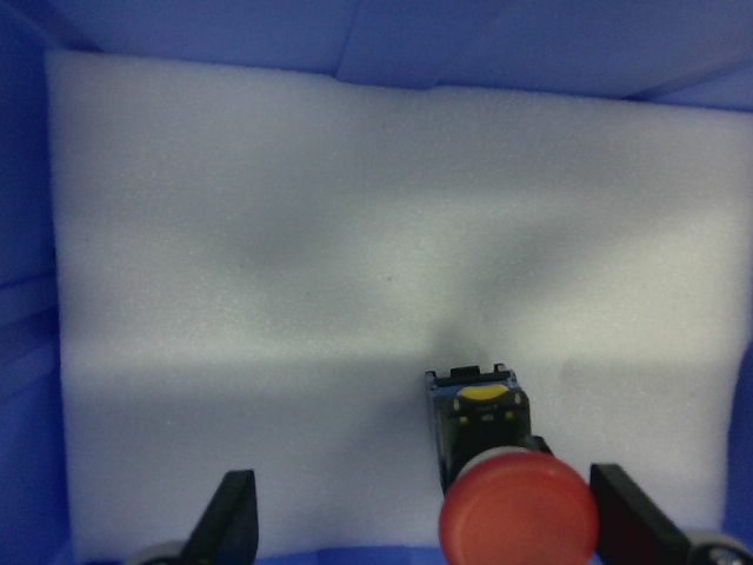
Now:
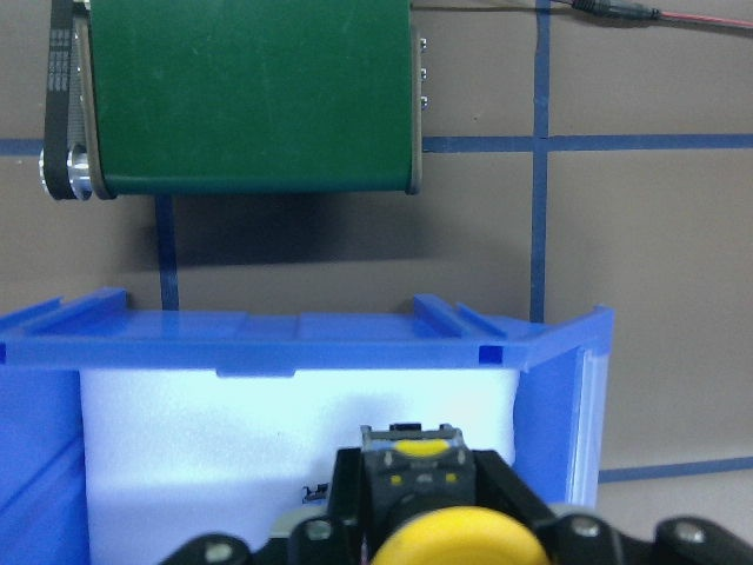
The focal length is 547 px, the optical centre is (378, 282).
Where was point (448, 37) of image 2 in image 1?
out of view
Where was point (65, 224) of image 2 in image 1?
out of view
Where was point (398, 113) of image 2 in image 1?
out of view
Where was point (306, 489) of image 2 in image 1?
[432, 373]
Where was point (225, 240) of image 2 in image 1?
out of view
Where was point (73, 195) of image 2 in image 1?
out of view
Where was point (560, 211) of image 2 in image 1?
out of view
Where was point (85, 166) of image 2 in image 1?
out of view
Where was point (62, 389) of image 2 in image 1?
[15, 162]
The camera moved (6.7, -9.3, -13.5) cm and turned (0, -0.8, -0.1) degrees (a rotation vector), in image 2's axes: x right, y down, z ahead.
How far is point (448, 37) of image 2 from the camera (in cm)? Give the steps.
Match in image 1: out of view, so can't triangulate
Depth by eye ≈ 34.1 cm
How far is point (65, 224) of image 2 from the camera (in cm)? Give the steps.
Match in image 1: out of view, so can't triangulate
Depth by eye ≈ 32.6 cm
